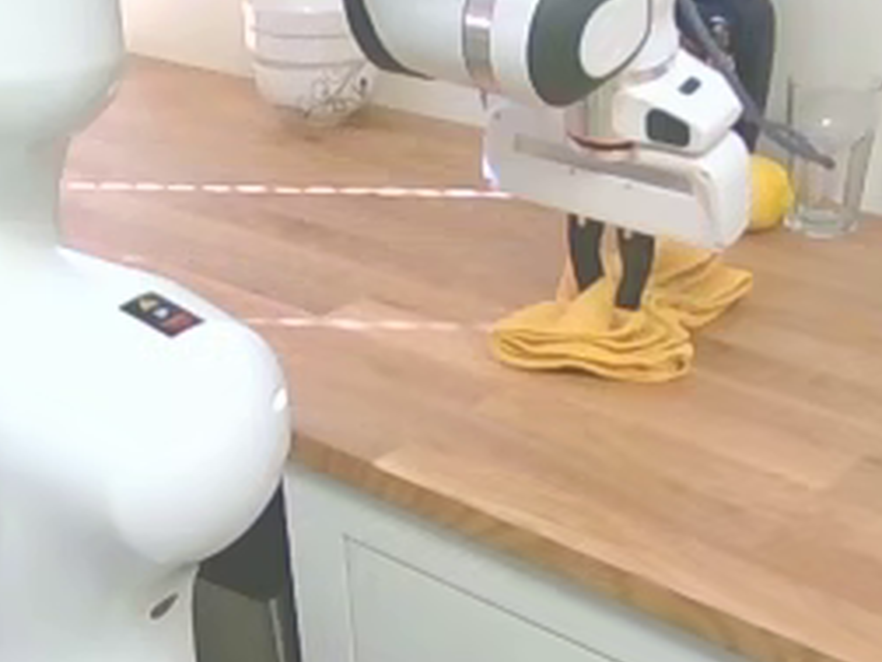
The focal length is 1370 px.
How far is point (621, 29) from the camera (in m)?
0.821
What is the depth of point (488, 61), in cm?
81.4
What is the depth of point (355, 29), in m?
0.862
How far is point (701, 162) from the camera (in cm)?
90.6
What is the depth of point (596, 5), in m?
0.791
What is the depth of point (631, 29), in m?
0.828
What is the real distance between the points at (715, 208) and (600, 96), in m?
0.108
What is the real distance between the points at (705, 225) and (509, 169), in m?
0.161
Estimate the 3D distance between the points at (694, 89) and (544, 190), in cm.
14.3
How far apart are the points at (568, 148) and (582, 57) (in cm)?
16.9
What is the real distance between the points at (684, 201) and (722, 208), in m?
0.030
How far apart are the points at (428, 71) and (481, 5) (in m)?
0.069
